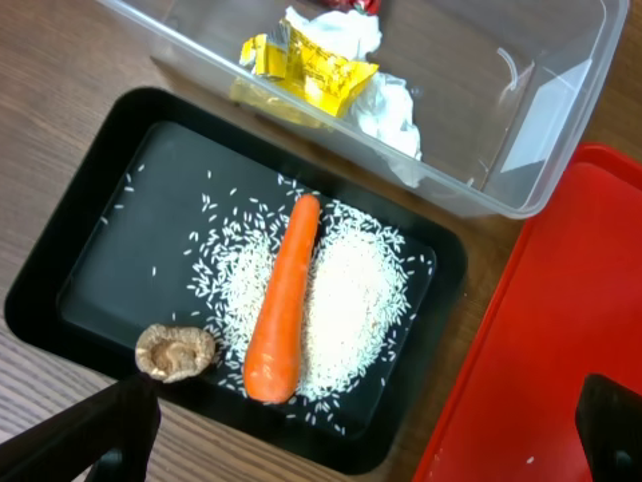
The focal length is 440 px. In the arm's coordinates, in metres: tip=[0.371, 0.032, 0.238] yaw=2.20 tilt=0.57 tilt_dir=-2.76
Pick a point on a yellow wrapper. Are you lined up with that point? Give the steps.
Yellow wrapper: at (310, 59)
Where the gripper would land: (319, 314)
Error right in the picture ~ -0.013 m
Error up in the picture ~ 0.176 m
Picture right, in the arm's axes = (cos(yaw), sin(yaw)) = (cos(2.20), sin(2.20)) = (-0.589, 0.808)
Picture up, in the arm's axes = (-sin(yaw), cos(yaw)) = (-0.808, -0.589)
Move = error right * picture right + error up * picture up = -0.013 * (-0.589, 0.808) + 0.176 * (-0.808, -0.589) = (-0.135, -0.114) m
Target = tip + move = (0.371, 0.032) + (-0.135, -0.114) = (0.236, -0.082) m
Distance to move = sqrt((-0.135)**2 + (-0.114)**2) = 0.177 m
Lined up (within 0.02 m)? 0.177 >= 0.02, so no
